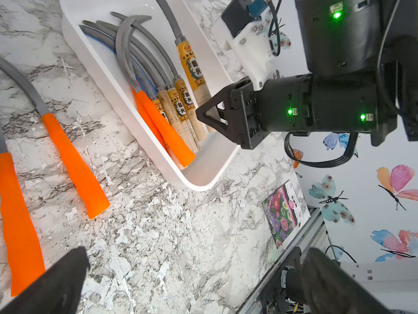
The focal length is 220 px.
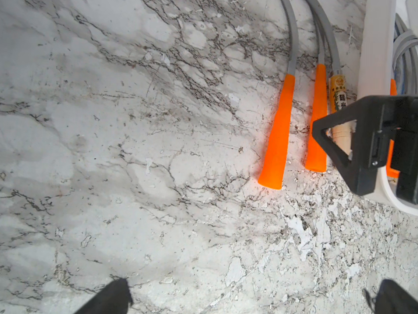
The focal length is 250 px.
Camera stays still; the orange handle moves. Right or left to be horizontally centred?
left
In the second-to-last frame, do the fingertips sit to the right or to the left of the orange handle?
right
